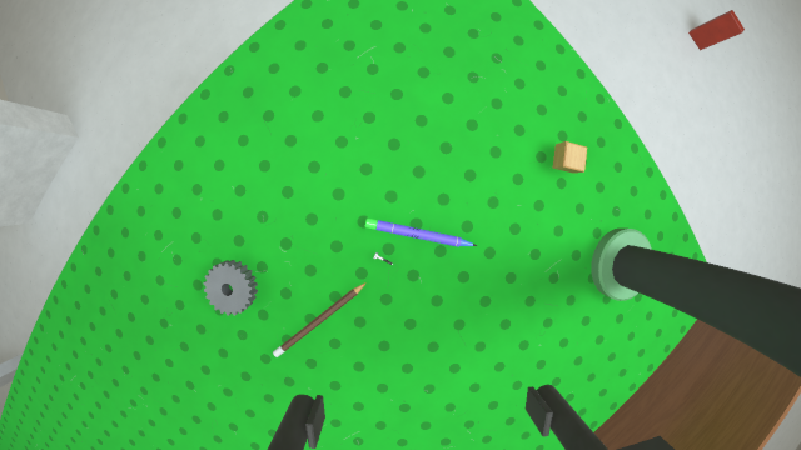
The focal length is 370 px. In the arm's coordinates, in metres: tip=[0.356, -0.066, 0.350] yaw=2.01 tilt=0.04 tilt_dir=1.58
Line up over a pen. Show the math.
Pen: at (417, 233)
Going straight down, the gripper lands at: (394, 260)
Offset right in the picture ≈ 0.023 m
Offset up in the picture ≈ 0.030 m
Picture right, in the arm's axes = (cos(yaw), sin(yaw)) = (cos(2.01), sin(2.01)) = (-0.425, 0.905)
Picture up, in the arm's axes = (-sin(yaw), cos(yaw)) = (-0.905, -0.425)
Move = offset right × picture right + offset up × picture up = 0.023 × (-0.425, 0.905) + 0.030 × (-0.905, -0.425) = (-0.037, 0.008) m
Goal = tip + move = (0.356, -0.066) + (-0.037, 0.008) = (0.319, -0.058) m
Distance to move = √((-0.037)² + 0.008²) = 0.038 m
Already lined up (within 0.02 m)? 0.038 ≥ 0.02, so no
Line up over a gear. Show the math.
Gear: at (224, 293)
Going straight down, the gripper lands at: (394, 260)
Offset right in the picture ≈ -0.188 m
Offset up in the picture ≈ -0.031 m
Picture right, in the arm's axes = (cos(yaw), sin(yaw)) = (cos(2.01), sin(2.01)) = (-0.425, 0.905)
Picture up, in the arm's axes = (-sin(yaw), cos(yaw)) = (-0.905, -0.425)
Move = offset right × picture right + offset up × picture up = -0.188 × (-0.425, 0.905) + (-0.031) × (-0.905, -0.425) = (0.108, -0.157) m
Goal = tip + move = (0.356, -0.066) + (0.108, -0.157) = (0.464, -0.223) m
Distance to move = √(0.108² + (-0.157)²) = 0.191 m
Already lined up (within 0.02 m)? 0.191 ≥ 0.02, so no
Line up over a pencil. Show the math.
Pencil: at (317, 320)
Going straight down, the gripper lands at: (394, 260)
Offset right in the picture ≈ -0.086 m
Offset up in the picture ≈ -0.063 m
Picture right, in the arm's axes = (cos(yaw), sin(yaw)) = (cos(2.01), sin(2.01)) = (-0.425, 0.905)
Picture up, in the arm's axes = (-sin(yaw), cos(yaw)) = (-0.905, -0.425)
Move = offset right × picture right + offset up × picture up = -0.086 × (-0.425, 0.905) + (-0.063) × (-0.905, -0.425) = (0.094, -0.051) m
Goal = tip + move = (0.356, -0.066) + (0.094, -0.051) = (0.450, -0.117) m
Distance to move = √(0.094² + (-0.051)²) = 0.107 m
Already lined up (within 0.02 m)? 0.107 ≥ 0.02, so no
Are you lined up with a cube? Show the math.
Cube: at (570, 158)
Going straight down, the gripper lands at: (394, 260)
Offset right in the picture ≈ 0.189 m
Offset up in the picture ≈ 0.109 m
Picture right, in the arm's axes = (cos(yaw), sin(yaw)) = (cos(2.01), sin(2.01)) = (-0.425, 0.905)
Picture up, in the arm's axes = (-sin(yaw), cos(yaw)) = (-0.905, -0.425)
Move = offset right × picture right + offset up × picture up = 0.189 × (-0.425, 0.905) + 0.109 × (-0.905, -0.425) = (-0.179, 0.125) m
Goal = tip + move = (0.356, -0.066) + (-0.179, 0.125) = (0.177, 0.059) m
Distance to move = √((-0.179)² + 0.125²) = 0.218 m
Lined up (within 0.02 m)? 0.218 ≥ 0.02, so no
